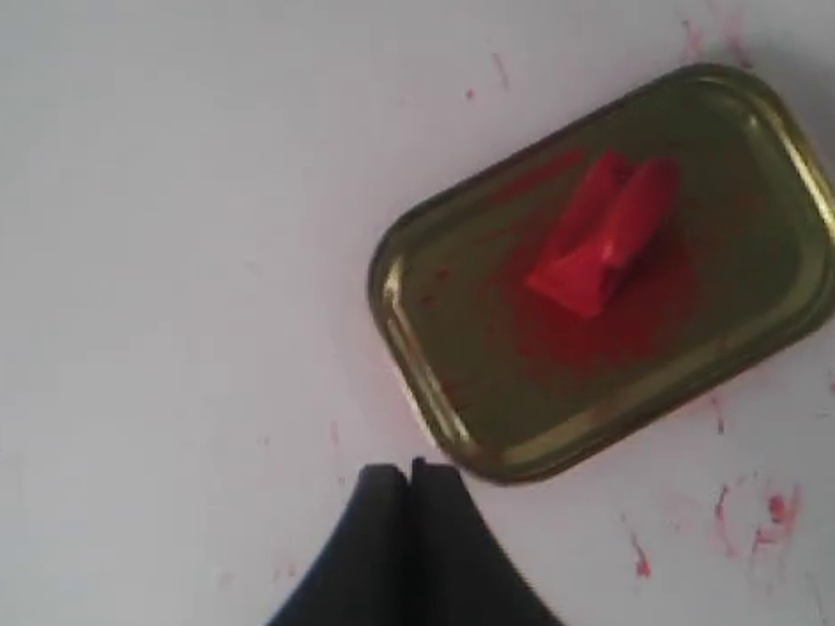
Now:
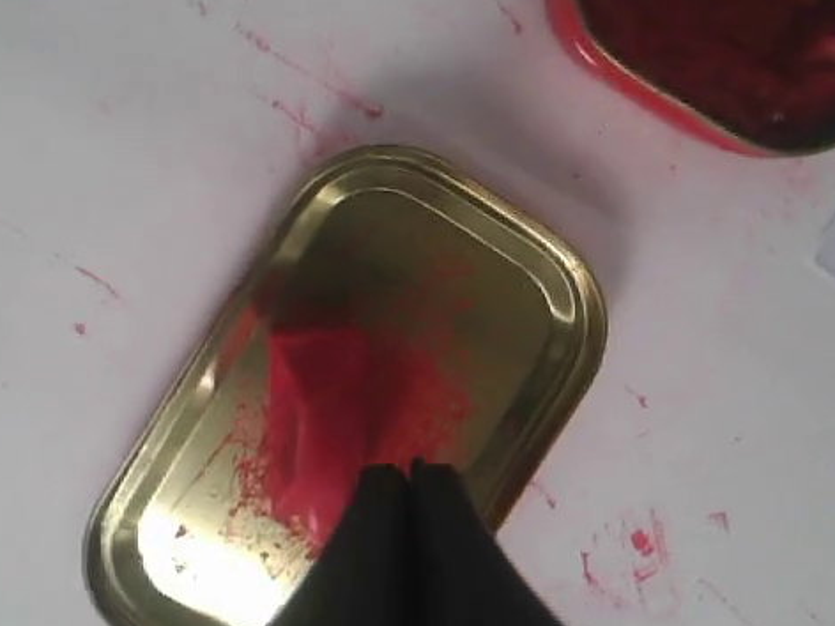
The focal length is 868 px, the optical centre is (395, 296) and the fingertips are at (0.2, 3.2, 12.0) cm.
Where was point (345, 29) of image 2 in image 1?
[758, 2]
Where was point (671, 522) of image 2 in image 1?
[807, 506]
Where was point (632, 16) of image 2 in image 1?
out of view
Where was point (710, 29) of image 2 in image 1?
out of view
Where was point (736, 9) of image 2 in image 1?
out of view
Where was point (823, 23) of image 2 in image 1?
out of view
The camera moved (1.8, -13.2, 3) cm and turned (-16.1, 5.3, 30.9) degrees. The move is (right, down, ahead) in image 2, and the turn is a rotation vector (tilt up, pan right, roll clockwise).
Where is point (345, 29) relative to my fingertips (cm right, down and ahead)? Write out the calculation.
In image 1: (758, 2)
Lens distortion: small
With the camera's turn undone = (758, 2) rotated by (16.1, -5.3, -30.9) degrees = (425, -440)
Parallax in y = -440 − 29 = -469 px
Pixels from centre = -440 − 296 = -736 px
Depth = (focal length × move down − pixels from centre × move ahead) / parallax = (868 × (-13.2) − (-736) × 3) / (-469) = (-11457.6 − (-2208)) / (-469) = -9249.6 / (-469) = 19.7 cm
Right of the camera = (x − centre x) × depth / focal length = (345 − 395) × 19.7 / 868 = -1.1 cm
Down from the camera = (y − centre y) × depth / focal length = (29 − 296) × 19.7 / 868 = -6.1 cm
Offset = (right, down, depth) − fingertips = (-1.1, -6.1, 19.7) − (0.2, 3.2, 12.0) = (-1.3, -9.3, 7.7) cm
Would closing now pinch that exact spot? no
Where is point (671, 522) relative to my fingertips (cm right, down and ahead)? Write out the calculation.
In image 1: (807, 506)
Lens distortion: small
With the camera's turn undone = (807, 506) rotated by (16.1, -5.3, -30.9) degrees = (702, 55)
Parallax in y = 55 − 522 = -467 px
Pixels from centre = 55 − 296 = -241 px
Depth = (focal length × move down − pixels from centre × move ahead) / parallax = (868 × (-13.2) − (-241) × 3) / (-467) = (-11457.6 − (-723)) / (-467) = -10734.6 / (-467) = 23.0 cm
Right of the camera = (x − centre x) × depth / focal length = (671 − 395) × 23.0 / 868 = 7.3 cm
Down from the camera = (y − centre y) × depth / focal length = (522 − 296) × 23.0 / 868 = 6.0 cm
Offset = (right, down, depth) − fingertips = (7.3, 6.0, 23.0) − (0.2, 3.2, 12.0) = (7.1, 2.8, 11.0) cm
Would closing now pinch that exact spot? no
